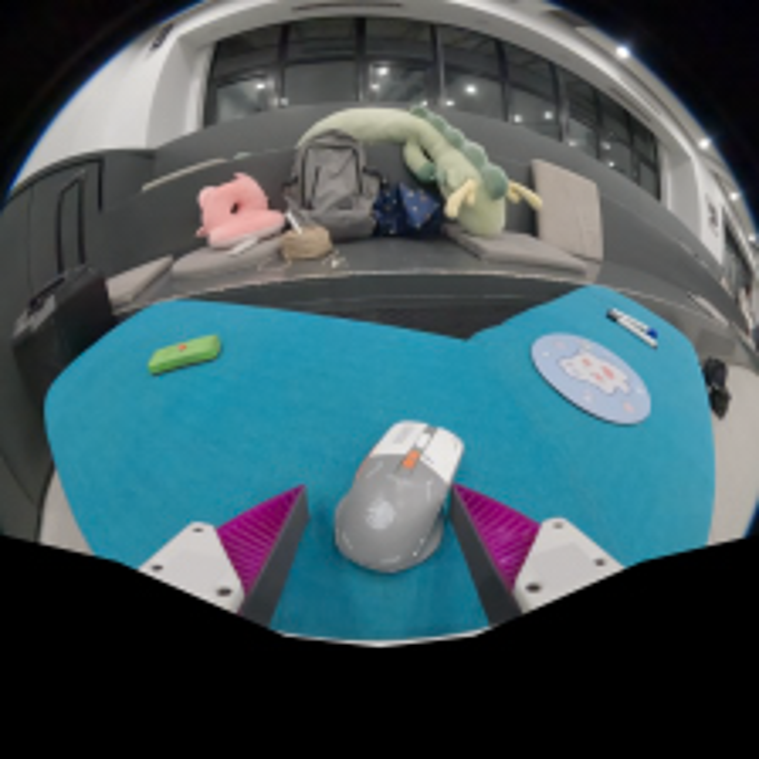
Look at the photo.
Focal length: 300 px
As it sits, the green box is 23 mm tall.
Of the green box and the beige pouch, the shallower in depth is the green box.
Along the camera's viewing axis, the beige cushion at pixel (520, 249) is 848 mm out.
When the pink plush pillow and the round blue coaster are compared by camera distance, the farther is the pink plush pillow.
